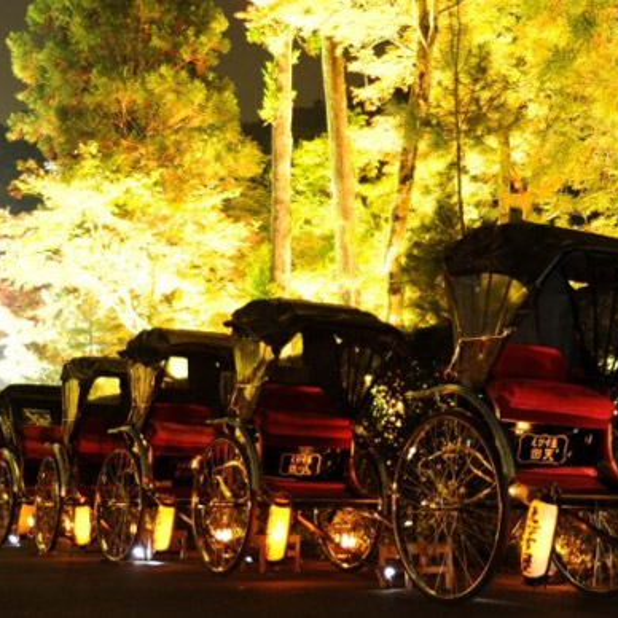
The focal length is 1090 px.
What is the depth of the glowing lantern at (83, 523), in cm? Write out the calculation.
Edges: (82, 505), (82, 546)
Real size: about 41.3 cm
Size in the image = 546 - 505 = 41 px
Depth = focal length * real size / size in the image = 1090 * 41.3 / 41 = 1098.0 cm
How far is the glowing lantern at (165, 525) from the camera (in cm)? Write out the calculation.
Edges: (166, 505), (161, 552)
Real size: about 39.5 cm
Size in the image = sqrt((166 - 161)^2 + (552 - 505)^2) = 47 px
Depth = focal length * real size / size in the image = 1090 * 39.5 / 47 = 916.1 cm
